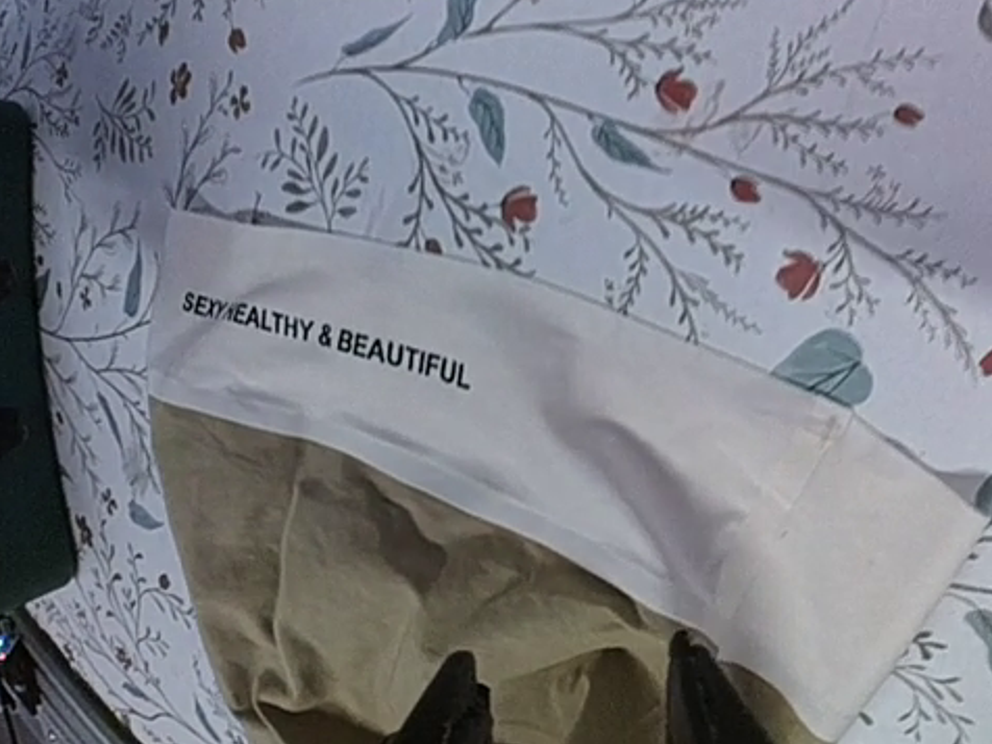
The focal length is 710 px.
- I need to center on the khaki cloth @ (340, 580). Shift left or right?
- Left, judging by the image.
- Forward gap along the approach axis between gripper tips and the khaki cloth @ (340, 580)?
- About 8.7 centimeters.
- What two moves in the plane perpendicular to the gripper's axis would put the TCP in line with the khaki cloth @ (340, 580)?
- Shift 7.2 centimeters to the left and 7.4 centimeters down.
